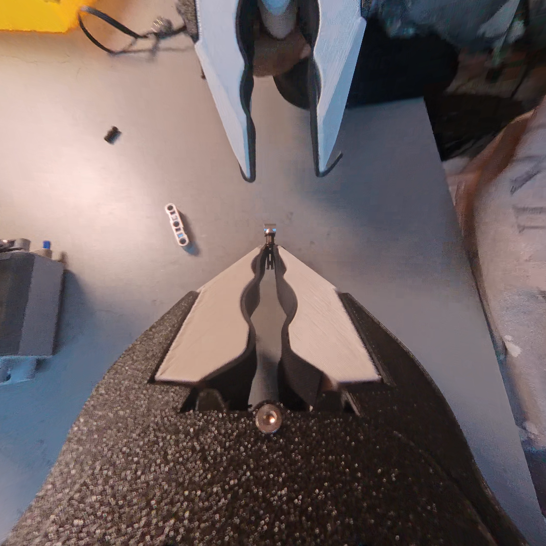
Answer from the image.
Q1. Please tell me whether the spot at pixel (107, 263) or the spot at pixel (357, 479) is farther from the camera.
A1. spot at pixel (107, 263)

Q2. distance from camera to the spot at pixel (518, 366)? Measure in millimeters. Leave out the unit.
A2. 139

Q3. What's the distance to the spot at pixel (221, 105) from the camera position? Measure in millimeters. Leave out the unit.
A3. 119

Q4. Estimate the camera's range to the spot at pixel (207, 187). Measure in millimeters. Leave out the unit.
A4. 195

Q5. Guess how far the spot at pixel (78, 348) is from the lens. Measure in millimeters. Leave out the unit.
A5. 153

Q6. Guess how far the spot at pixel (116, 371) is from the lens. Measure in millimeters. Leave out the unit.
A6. 67

